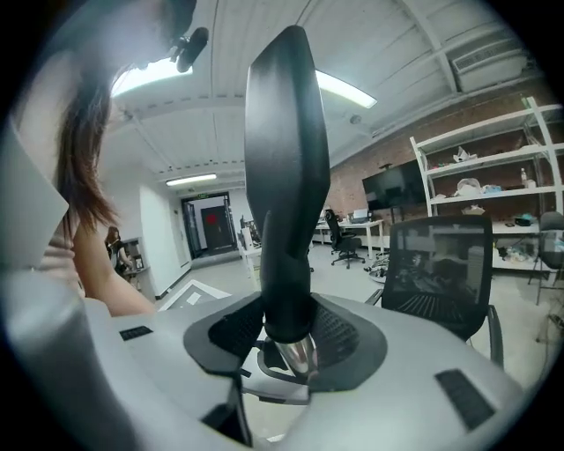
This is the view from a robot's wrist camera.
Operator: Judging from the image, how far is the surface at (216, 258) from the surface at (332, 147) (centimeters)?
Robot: 544.0 cm
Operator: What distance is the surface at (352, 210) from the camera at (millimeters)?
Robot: 3613 mm
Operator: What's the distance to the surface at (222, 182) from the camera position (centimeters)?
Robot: 447.3 cm
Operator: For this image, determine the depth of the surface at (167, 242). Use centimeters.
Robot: 288.8 cm
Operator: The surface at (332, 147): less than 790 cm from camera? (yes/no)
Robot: yes
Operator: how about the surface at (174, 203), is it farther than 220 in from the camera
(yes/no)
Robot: no
